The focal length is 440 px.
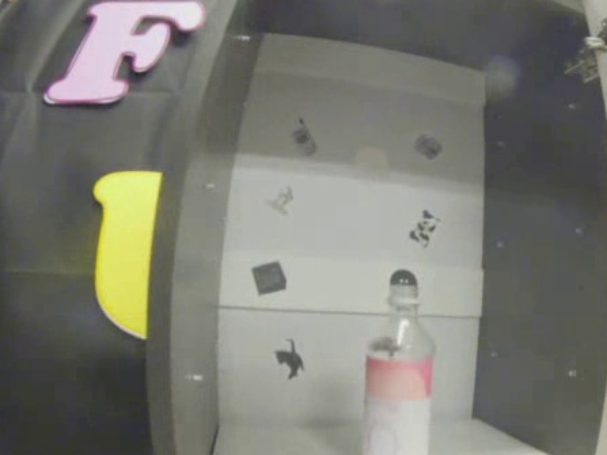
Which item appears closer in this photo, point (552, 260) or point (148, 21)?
point (552, 260)

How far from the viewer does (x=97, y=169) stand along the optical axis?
737 mm

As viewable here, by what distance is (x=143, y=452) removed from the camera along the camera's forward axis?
2.023 ft

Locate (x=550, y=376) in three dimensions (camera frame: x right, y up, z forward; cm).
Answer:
(27.0, -18.5, 39.5)

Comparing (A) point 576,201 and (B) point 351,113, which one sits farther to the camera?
(B) point 351,113

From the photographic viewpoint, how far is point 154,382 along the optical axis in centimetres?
23.2

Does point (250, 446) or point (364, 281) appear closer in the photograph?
point (250, 446)

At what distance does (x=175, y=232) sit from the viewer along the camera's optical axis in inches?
9.91

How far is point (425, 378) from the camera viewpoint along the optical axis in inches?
13.58

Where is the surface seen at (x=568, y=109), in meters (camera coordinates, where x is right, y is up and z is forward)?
(0.299, 0.172, 0.427)

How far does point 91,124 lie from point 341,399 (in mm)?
720

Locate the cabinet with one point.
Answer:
(185, 337)

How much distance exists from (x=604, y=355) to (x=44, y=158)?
0.932m

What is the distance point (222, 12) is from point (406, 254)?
0.441 m

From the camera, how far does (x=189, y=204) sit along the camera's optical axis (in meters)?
0.283

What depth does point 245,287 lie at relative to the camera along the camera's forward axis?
56.1 centimetres

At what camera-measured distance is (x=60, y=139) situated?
0.739m

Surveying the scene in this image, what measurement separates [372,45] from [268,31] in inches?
6.76

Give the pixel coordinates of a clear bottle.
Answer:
[398,385]
